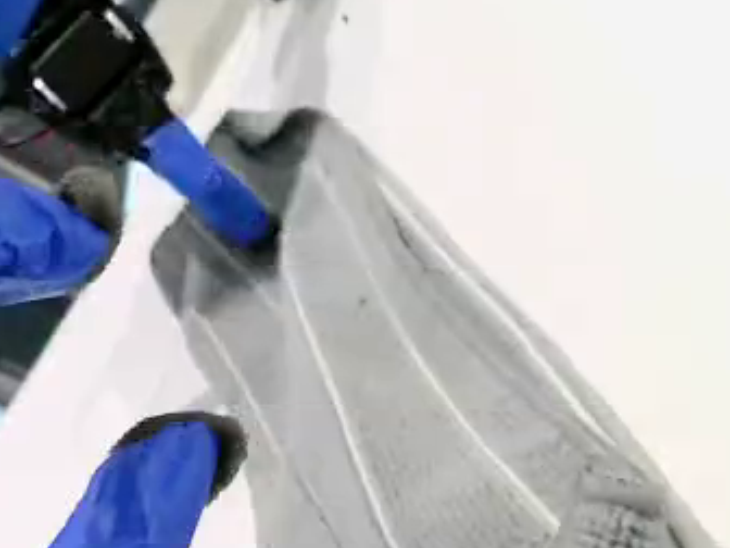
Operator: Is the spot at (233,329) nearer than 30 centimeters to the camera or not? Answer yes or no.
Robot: No.
